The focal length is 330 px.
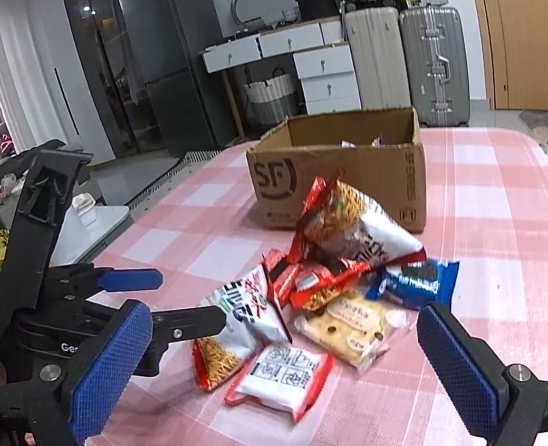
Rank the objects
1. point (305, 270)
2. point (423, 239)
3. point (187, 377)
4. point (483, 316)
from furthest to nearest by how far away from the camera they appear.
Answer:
point (423, 239) → point (305, 270) → point (187, 377) → point (483, 316)

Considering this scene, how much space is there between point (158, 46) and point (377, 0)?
64.37 inches

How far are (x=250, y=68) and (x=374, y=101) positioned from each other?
3.181 feet

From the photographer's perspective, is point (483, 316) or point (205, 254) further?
point (205, 254)

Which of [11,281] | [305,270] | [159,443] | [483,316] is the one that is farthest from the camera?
[305,270]

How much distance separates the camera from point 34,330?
11.8 centimetres

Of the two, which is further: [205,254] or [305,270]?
[205,254]

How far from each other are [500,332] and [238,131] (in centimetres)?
253.9

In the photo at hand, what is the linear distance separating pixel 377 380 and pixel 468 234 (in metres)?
0.209

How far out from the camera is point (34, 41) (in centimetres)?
255.2

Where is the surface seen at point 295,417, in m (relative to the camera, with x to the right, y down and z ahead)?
(0.014, 0.135, 0.196)

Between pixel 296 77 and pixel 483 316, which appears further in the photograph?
pixel 296 77

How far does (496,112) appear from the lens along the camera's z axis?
1.937m

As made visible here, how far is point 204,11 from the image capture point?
2.153 metres

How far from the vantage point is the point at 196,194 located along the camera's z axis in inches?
24.14

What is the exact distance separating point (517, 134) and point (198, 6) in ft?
8.070

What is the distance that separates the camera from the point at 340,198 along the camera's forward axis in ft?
0.831

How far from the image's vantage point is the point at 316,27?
68.41 inches

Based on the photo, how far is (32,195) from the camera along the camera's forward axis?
0.440 feet

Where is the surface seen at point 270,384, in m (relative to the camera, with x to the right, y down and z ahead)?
(-0.003, 0.119, 0.219)

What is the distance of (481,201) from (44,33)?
13.640 feet

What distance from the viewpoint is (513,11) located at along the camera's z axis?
59.57 inches

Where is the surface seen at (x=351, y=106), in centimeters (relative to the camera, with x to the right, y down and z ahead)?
(49.8, -75.2, 195.7)
